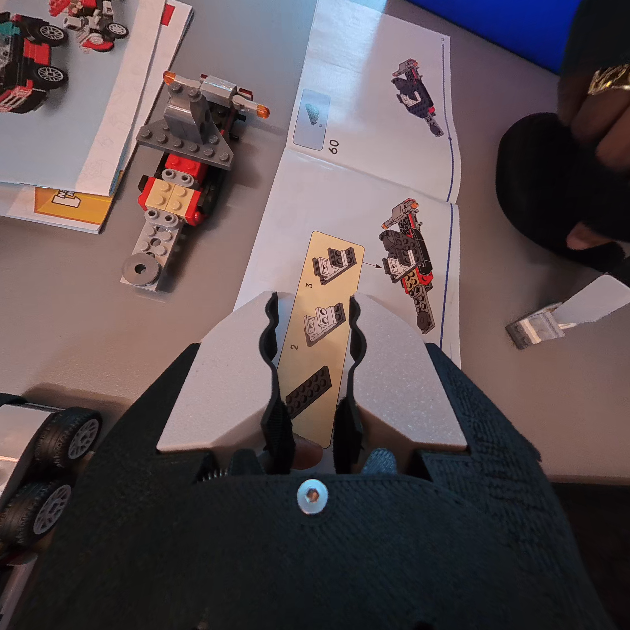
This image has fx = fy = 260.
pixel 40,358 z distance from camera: 0.117 meters.
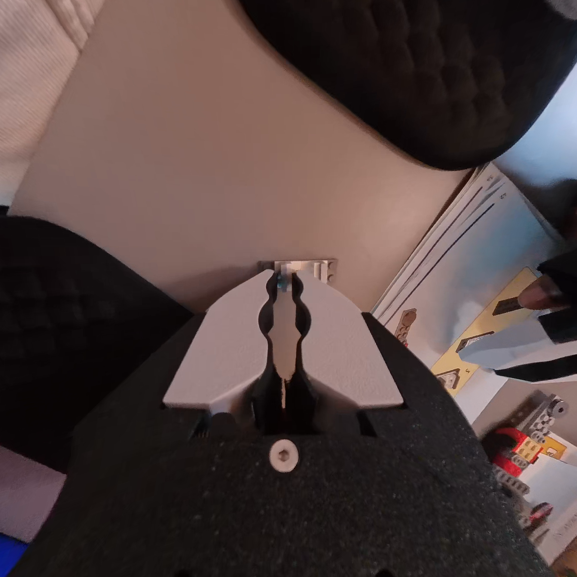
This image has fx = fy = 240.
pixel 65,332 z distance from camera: 0.127 meters.
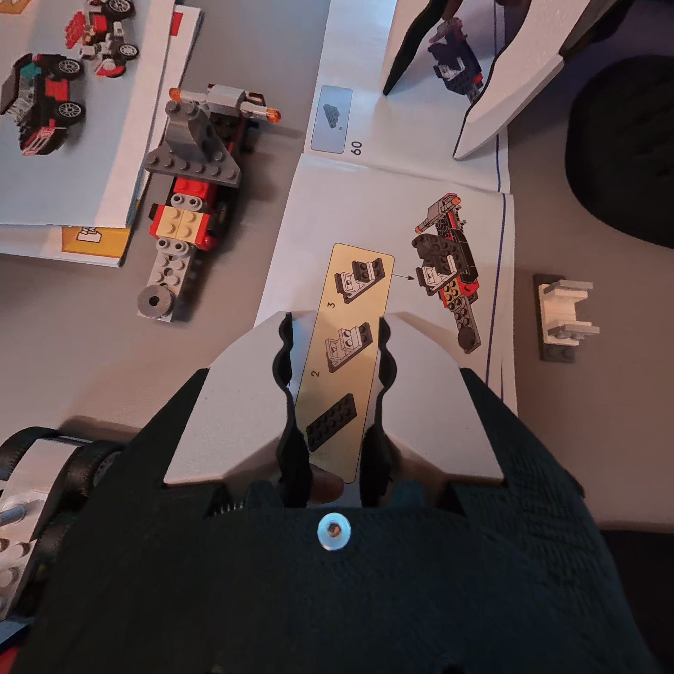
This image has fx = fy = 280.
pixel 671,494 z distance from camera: 0.132 meters.
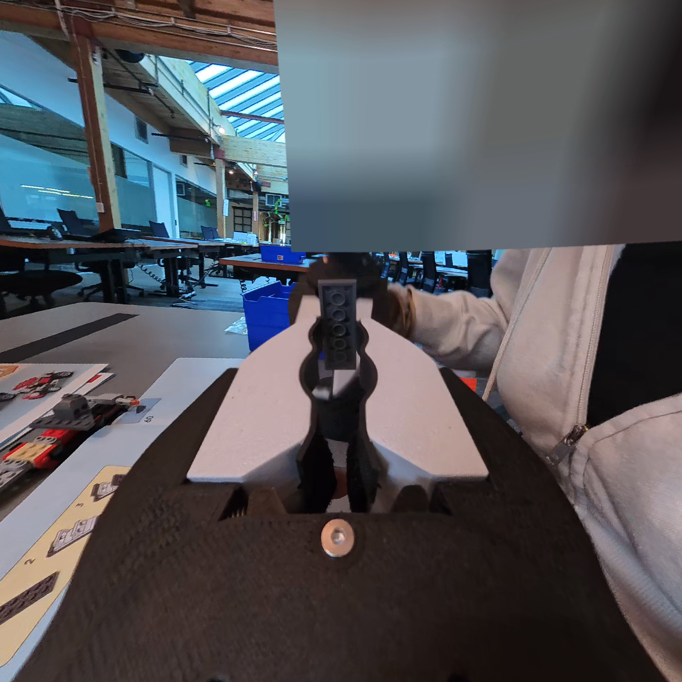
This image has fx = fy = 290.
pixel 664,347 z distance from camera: 0.162 meters.
